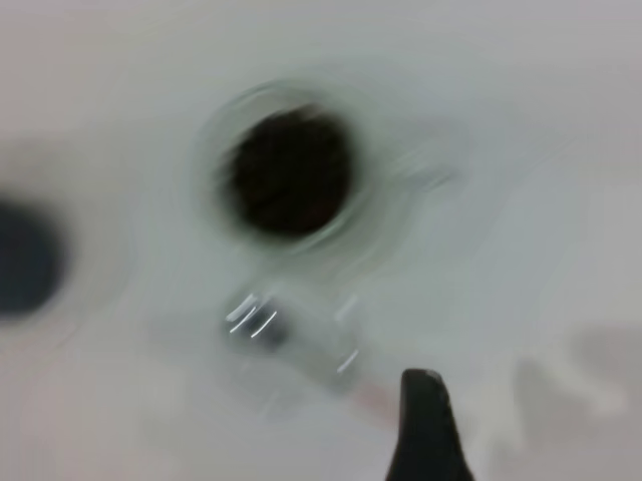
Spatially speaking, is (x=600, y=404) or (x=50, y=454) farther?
(x=50, y=454)

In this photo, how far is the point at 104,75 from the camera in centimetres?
41.7

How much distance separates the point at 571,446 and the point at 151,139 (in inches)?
11.85

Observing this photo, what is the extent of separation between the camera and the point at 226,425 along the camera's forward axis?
1.169 ft

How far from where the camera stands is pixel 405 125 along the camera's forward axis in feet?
1.129

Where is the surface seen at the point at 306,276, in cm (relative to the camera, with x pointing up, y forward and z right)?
(-1.8, 35.2, -0.5)

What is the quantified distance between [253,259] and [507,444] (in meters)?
0.171

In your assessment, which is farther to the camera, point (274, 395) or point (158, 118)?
point (158, 118)

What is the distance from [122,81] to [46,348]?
183 millimetres

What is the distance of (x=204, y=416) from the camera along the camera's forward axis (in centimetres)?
36.1

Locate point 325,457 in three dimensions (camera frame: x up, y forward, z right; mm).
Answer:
(-116, 336, 5)

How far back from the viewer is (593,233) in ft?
1.006

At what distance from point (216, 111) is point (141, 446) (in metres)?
0.211

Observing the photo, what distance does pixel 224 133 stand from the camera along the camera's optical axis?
1.251 ft

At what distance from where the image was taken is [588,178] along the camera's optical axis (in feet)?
1.018

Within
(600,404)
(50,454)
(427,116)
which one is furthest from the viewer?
(50,454)

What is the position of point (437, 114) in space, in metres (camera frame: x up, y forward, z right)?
(0.073, 0.339, 0.068)

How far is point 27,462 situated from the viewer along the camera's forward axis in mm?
394

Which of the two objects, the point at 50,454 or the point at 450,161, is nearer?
the point at 450,161

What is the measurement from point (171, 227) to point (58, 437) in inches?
5.94

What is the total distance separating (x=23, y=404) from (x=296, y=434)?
18.8 cm

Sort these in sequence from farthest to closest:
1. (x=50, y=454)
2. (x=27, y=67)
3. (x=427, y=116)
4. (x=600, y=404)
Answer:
(x=27, y=67), (x=50, y=454), (x=427, y=116), (x=600, y=404)

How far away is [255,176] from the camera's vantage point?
299mm
